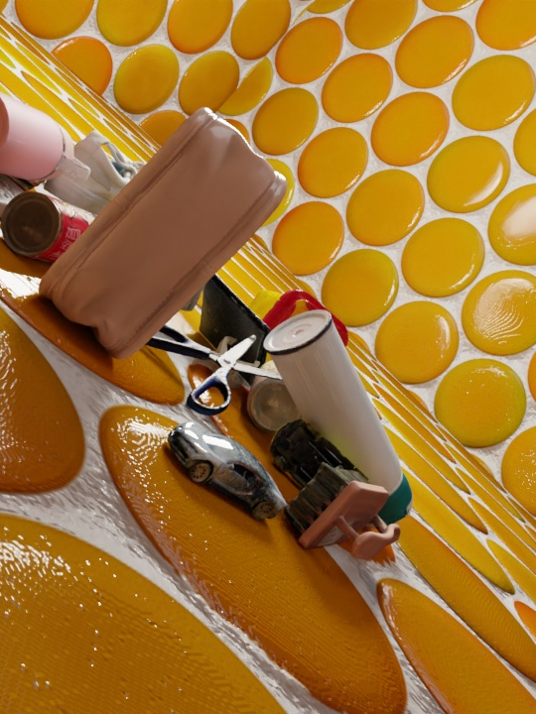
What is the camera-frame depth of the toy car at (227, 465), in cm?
64.8
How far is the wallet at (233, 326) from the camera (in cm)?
99.2
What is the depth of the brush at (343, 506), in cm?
74.0
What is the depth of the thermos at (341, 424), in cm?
86.1
